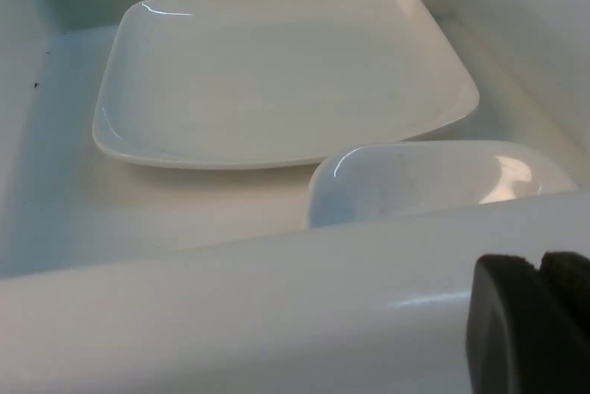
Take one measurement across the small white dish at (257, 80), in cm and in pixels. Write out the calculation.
Actual size ≈ 26.0 cm
Opposite edges: (99, 95), (457, 57)
Apparent size = √((457 - 99)² + (95 - 57)²) = 360 px
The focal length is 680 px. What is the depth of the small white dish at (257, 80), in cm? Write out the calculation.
Depth = focal length · actual size / apparent size = 680 · 26.0 / 360 = 49.1 cm
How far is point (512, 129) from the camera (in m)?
0.430
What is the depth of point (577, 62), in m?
0.397
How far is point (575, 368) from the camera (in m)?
0.085
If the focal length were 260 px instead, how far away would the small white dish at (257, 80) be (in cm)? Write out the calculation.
Depth = focal length · actual size / apparent size = 260 · 26.0 / 360 = 18.8 cm
